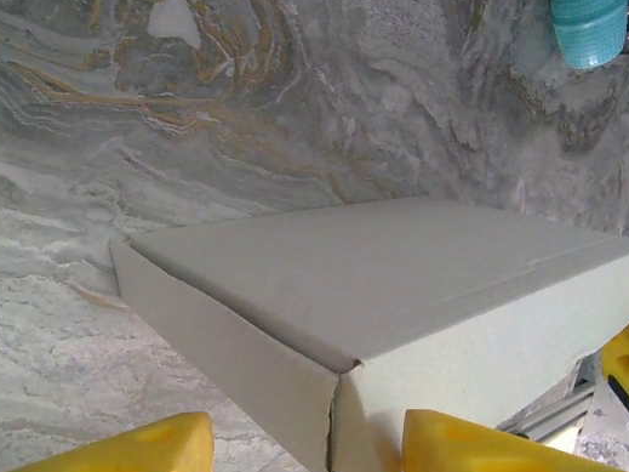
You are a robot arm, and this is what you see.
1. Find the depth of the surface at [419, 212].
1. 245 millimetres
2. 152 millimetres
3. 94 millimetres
1
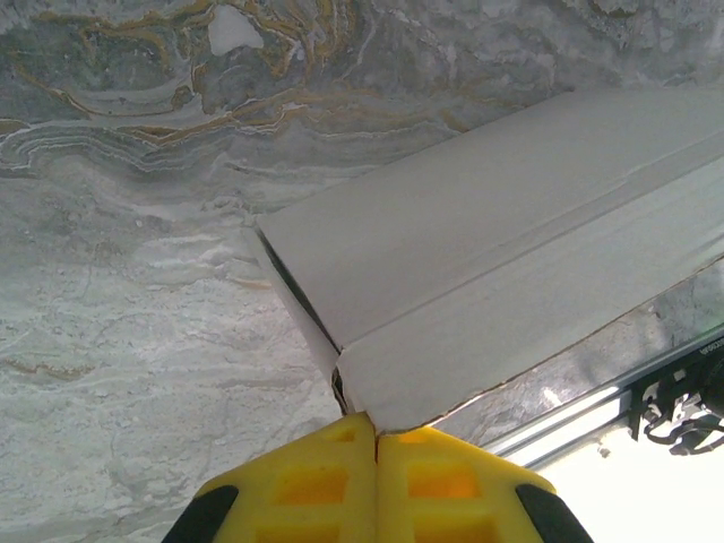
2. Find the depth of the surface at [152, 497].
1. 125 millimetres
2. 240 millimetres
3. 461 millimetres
2
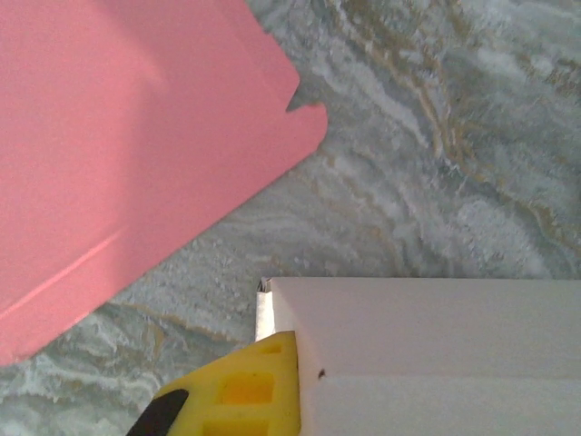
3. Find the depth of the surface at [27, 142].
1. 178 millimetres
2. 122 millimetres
1
